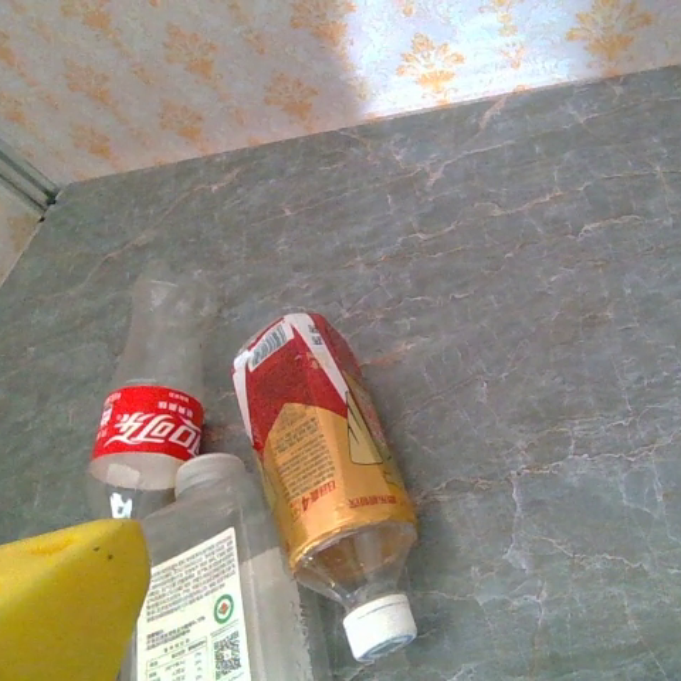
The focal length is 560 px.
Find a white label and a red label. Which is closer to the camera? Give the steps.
White label: at (190, 632), depth ≈ 25.9 cm
Red label: at (149, 419), depth ≈ 33.9 cm
Comparison: 25.9 < 33.9
Answer: white label
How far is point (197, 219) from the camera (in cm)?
53.5
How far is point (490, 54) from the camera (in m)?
0.44
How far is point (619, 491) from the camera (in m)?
0.27
